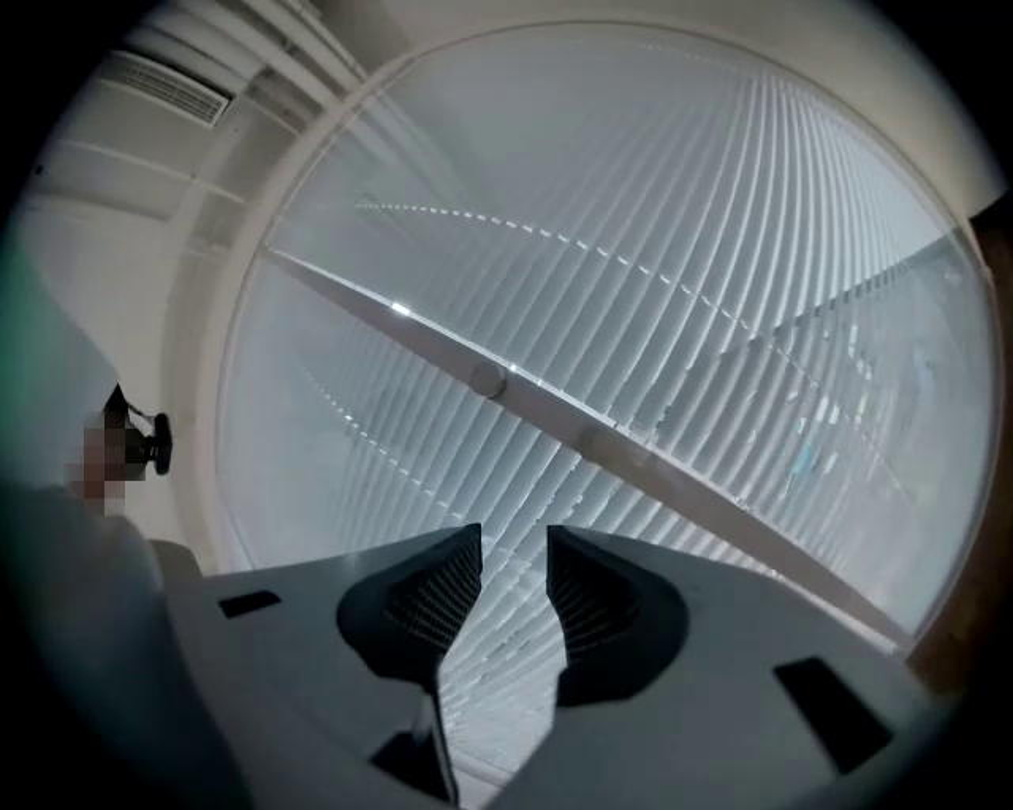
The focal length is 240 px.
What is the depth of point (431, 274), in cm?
25.1
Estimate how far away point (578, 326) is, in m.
0.204
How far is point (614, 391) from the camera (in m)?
0.193
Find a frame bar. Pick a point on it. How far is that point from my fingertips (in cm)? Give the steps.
Where the fingertips would meet: at (493, 515), depth ≈ 10.7 cm
Frame bar: at (600, 437), depth ≈ 19.6 cm
Ahead = object depth - fingertip depth = 19.6 - 10.7 = 8.9 cm
Right of the fingertips ≈ 8.6 cm
Down from the fingertips ≈ -2.3 cm
Distance = √(ahead² + right² + down²) = √(8.9² + 8.6² + (-2.3)²) = 12.6 cm
